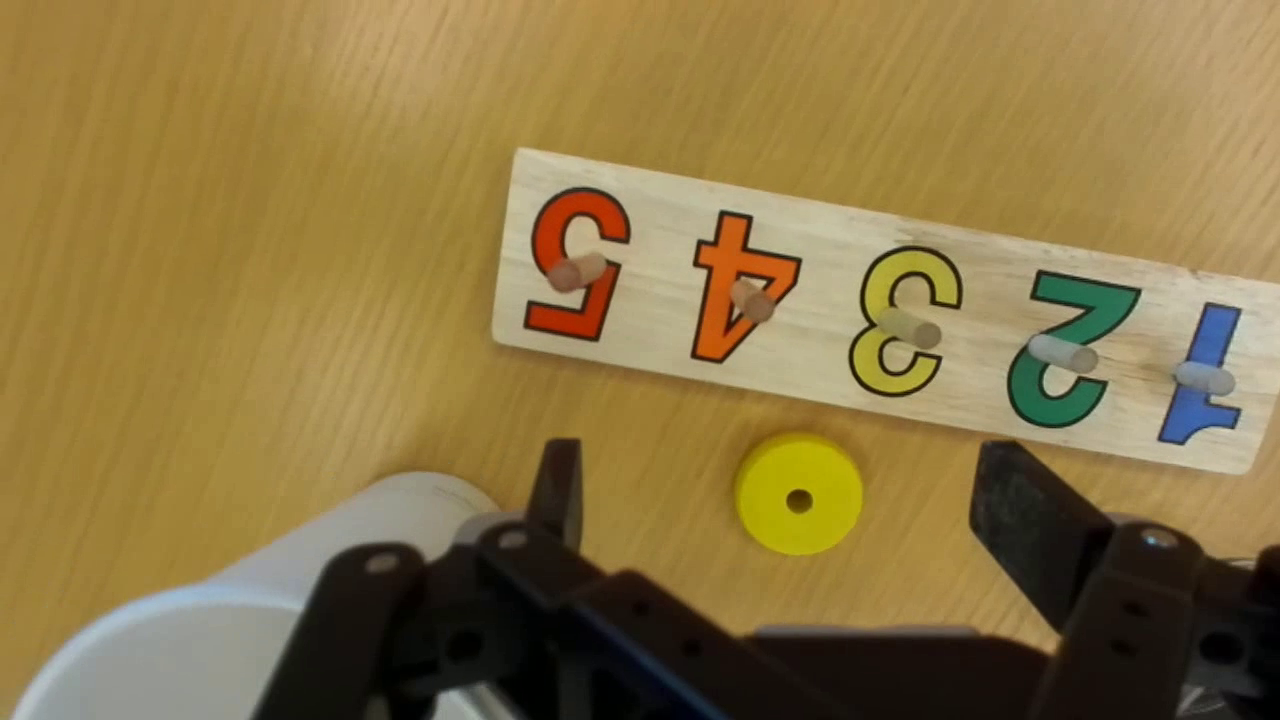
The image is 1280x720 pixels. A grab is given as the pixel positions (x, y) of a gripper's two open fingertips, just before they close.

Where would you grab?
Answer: [[705, 524], [887, 450]]

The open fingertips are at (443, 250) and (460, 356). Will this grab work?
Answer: No

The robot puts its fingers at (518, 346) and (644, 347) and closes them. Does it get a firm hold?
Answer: No

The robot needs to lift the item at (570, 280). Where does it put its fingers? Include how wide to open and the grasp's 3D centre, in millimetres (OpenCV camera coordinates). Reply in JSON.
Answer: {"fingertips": [[566, 215], [586, 322]], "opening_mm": 29, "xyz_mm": [-18, -25, 196]}

